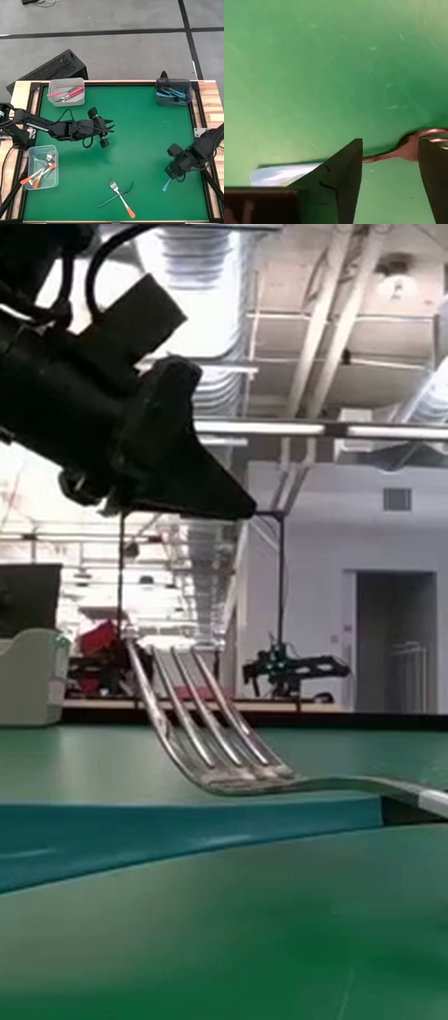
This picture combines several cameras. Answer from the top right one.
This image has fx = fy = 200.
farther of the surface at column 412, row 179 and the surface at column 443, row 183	The surface at column 412, row 179.
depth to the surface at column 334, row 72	13.6 cm.
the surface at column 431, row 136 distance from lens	12.4 cm.
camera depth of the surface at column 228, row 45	16.1 cm.
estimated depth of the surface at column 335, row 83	13.8 cm.
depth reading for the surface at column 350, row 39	12.6 cm.
